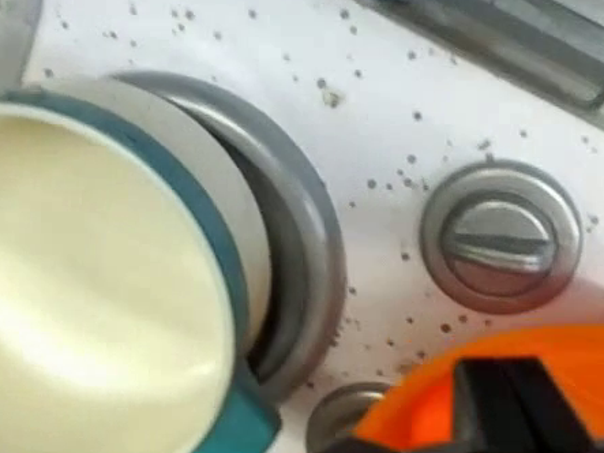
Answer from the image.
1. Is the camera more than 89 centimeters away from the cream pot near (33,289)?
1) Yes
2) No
2
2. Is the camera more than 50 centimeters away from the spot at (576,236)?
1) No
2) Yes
1
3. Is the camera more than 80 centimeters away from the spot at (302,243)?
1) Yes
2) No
2
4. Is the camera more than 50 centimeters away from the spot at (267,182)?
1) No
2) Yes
1
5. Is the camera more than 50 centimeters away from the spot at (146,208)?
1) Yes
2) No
2
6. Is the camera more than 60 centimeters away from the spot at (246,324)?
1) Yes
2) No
2
